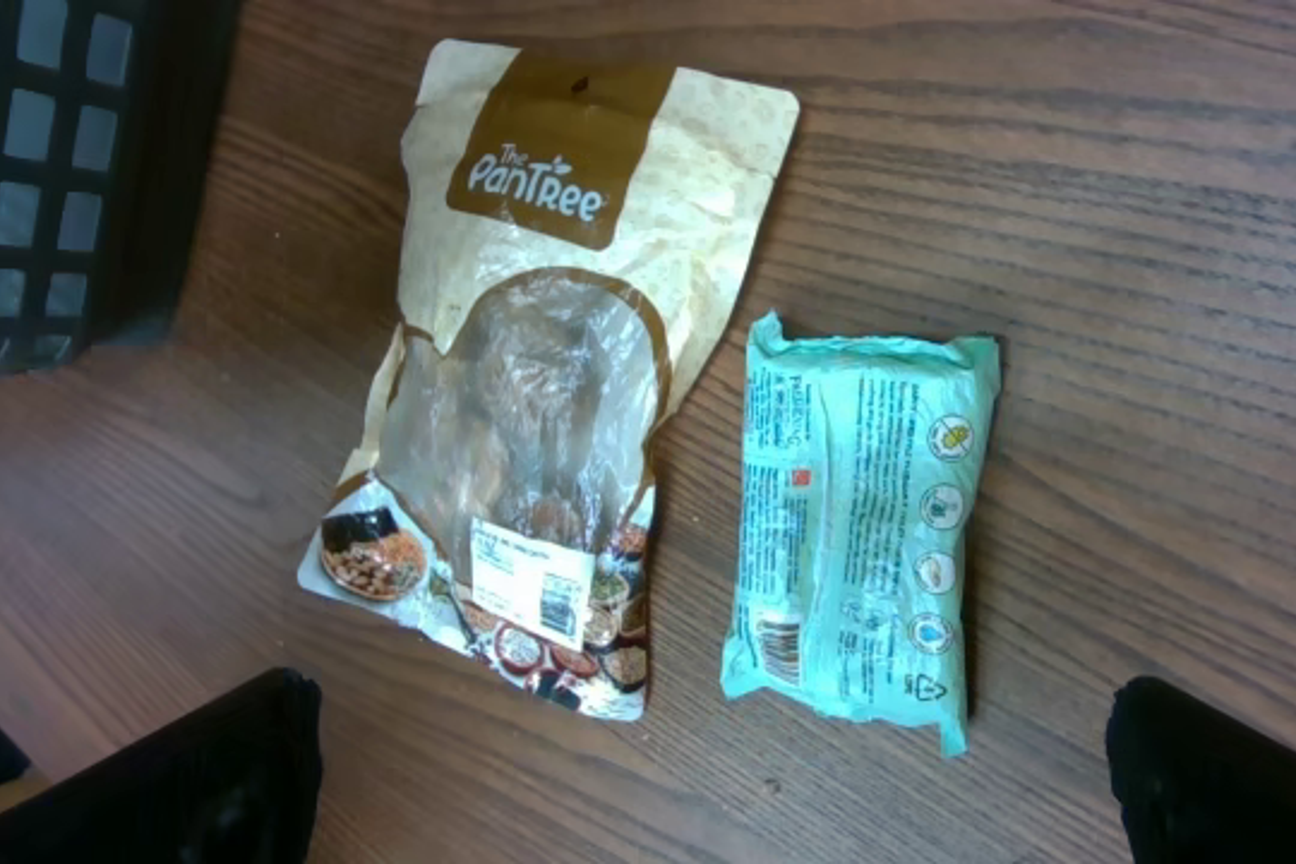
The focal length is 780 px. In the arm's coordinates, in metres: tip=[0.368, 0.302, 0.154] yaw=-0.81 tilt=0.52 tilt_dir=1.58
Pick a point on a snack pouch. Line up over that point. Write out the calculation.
Snack pouch: pixel (870, 409)
Where the gripper would land: (923, 518)
Gap right in the image ≈ -0.016 m
Gap up in the image ≈ 0.030 m
Image right, in the arm's axes = (cos(yaw), sin(yaw)) = (cos(-0.81), sin(-0.81)) = (0.689, -0.724)
Image up, in the arm's axes = (-sin(yaw), cos(yaw)) = (0.724, 0.689)
Move = gap right × image right + gap up × image up = -0.016 × (0.689, -0.724) + 0.030 × (0.724, 0.689) = (0.011, 0.032) m
New position = tip + move = (0.368, 0.302) + (0.011, 0.032) = (0.379, 0.334) m
Distance to move = √(0.011² + 0.032²) = 0.034 m
Lined up before moving (within 0.02 m)? 0.034 ≥ 0.02, so no
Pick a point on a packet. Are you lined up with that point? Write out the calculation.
Packet: pixel (591, 169)
Where the gripper would land: (923, 518)
Gap right in the image ≈ -0.110 m
Gap up in the image ≈ 0.106 m
Image right, in the arm's axes = (cos(yaw), sin(yaw)) = (cos(-0.81), sin(-0.81)) = (0.689, -0.724)
Image up, in the arm's axes = (-sin(yaw), cos(yaw)) = (0.724, 0.689)
Move = gap right × image right + gap up × image up = -0.110 × (0.689, -0.724) + 0.106 × (0.724, 0.689) = (0.001, 0.153) m
New position = tip + move = (0.368, 0.302) + (0.001, 0.153) = (0.369, 0.455) m
Distance to move = √(0.001² + 0.153²) = 0.153 m
Lined up (within 0.02 m)? 0.153 ≥ 0.02, so no
